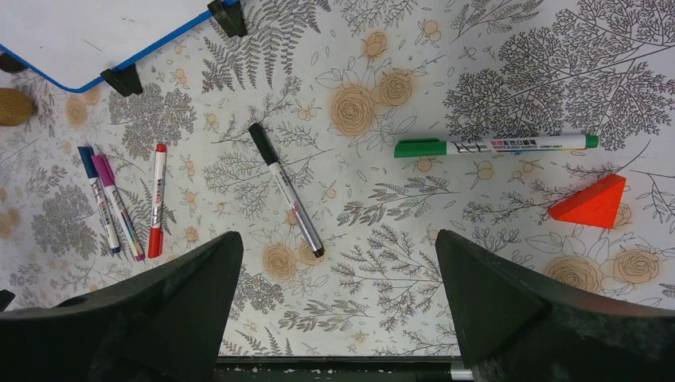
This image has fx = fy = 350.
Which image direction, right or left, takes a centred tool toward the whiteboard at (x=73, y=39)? Left
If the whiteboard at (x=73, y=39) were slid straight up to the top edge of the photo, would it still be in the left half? Yes
